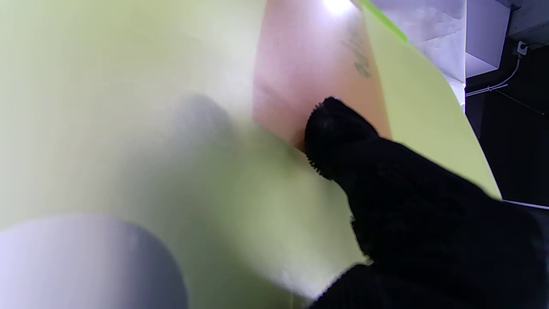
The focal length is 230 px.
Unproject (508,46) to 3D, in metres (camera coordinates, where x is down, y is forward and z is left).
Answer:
(-0.835, 1.730, -1.808)

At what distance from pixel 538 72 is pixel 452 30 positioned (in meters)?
1.62

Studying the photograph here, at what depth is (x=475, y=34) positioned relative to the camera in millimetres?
1632

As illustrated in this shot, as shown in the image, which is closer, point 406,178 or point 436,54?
point 406,178

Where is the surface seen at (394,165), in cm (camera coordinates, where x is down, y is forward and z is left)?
(0.2, 6.1, -3.3)

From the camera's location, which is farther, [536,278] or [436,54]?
[436,54]

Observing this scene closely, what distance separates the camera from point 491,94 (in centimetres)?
192.2

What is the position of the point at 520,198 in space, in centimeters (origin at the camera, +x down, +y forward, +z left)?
(33.6, 188.5, -206.9)

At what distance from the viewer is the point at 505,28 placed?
1705mm

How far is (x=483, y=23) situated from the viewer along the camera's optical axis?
1.65 metres

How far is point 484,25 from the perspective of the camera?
1.66 meters

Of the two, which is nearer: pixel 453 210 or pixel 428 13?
pixel 453 210

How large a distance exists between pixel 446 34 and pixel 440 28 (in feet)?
0.10

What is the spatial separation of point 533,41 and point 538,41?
0.085 feet

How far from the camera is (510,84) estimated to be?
1842mm

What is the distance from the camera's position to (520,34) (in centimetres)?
167.2

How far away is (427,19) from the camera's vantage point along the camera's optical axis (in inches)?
33.46

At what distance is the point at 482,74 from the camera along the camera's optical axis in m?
1.85

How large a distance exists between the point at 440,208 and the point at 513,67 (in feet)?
8.59

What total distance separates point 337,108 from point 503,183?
2720mm

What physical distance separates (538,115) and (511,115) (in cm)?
15.2
